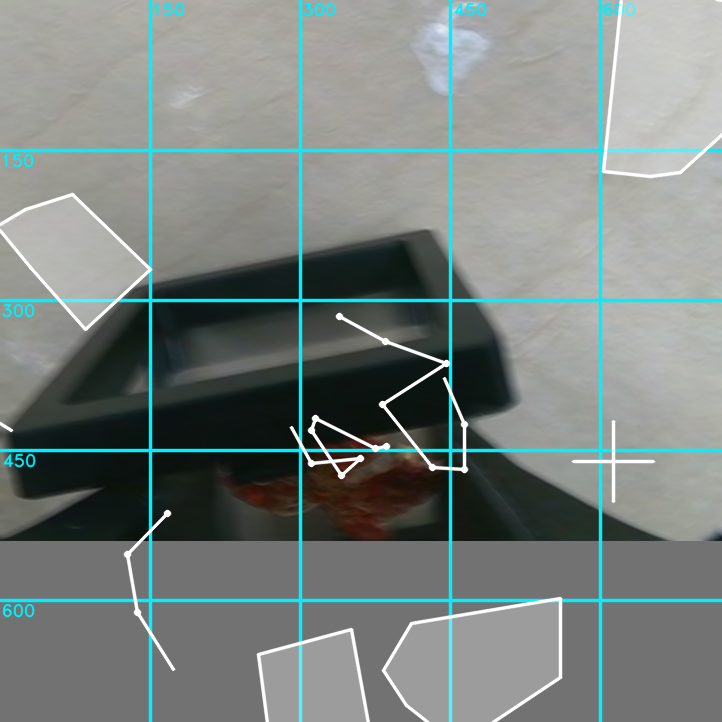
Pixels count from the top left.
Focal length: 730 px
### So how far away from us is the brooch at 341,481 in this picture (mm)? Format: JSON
{"answer_mm": 142}

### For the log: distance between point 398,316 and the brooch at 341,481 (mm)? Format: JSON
{"answer_mm": 46}

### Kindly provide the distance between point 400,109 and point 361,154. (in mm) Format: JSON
{"answer_mm": 15}

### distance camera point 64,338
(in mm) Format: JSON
{"answer_mm": 175}

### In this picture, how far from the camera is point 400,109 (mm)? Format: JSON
{"answer_mm": 176}

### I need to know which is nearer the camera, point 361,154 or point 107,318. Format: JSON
{"answer": "point 107,318"}

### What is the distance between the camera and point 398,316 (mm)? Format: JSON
{"answer_mm": 174}

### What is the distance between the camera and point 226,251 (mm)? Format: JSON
{"answer_mm": 175}

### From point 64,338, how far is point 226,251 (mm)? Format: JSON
{"answer_mm": 45}

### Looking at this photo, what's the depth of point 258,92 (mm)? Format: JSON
{"answer_mm": 177}

